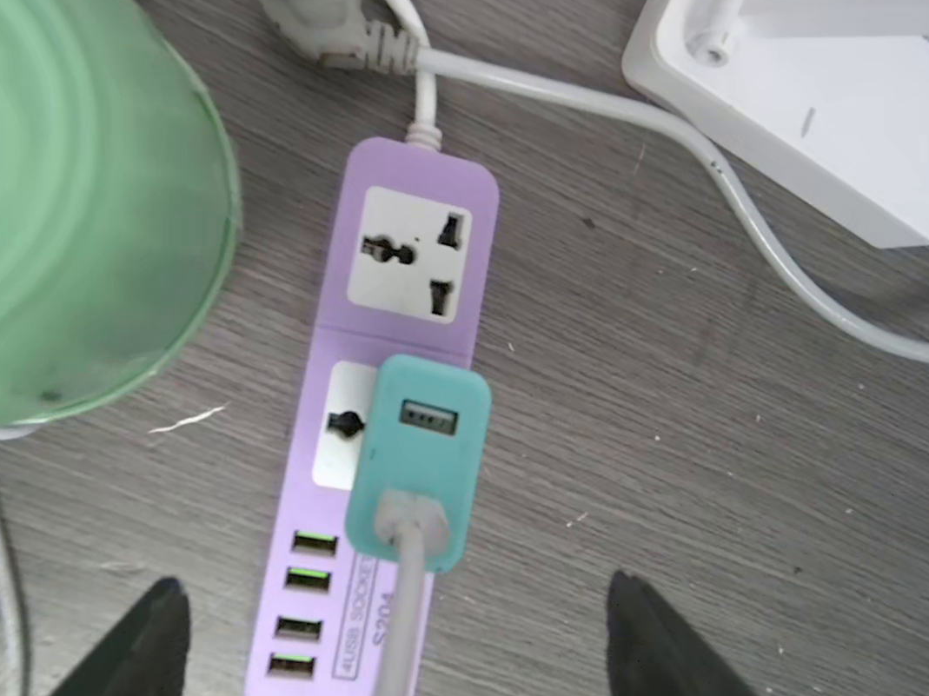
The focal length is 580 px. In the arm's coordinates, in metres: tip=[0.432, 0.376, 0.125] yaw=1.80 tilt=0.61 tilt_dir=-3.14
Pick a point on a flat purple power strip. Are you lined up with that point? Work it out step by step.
Flat purple power strip: pixel (423, 164)
Where the gripper would land if it went straight down: (399, 568)
Offset right in the image: about 0.012 m
Offset up in the image: about 0.088 m
Image right, in the arm's axes = (cos(yaw), sin(yaw)) = (cos(1.80), sin(1.80)) = (-0.227, 0.974)
Image up, in the arm's axes = (-sin(yaw), cos(yaw)) = (-0.974, -0.227)
Move = offset right * image right + offset up * image up = 0.012 * (-0.227, 0.974) + 0.088 * (-0.974, -0.227) = (-0.088, -0.008) m
Target = tip + move = (0.432, 0.376) + (-0.088, -0.008) = (0.344, 0.368) m
Distance to move = sqrt((-0.088)^2 + (-0.008)^2) = 0.088 m
Lined up (within 0.02 m)? 0.088 >= 0.02, so no
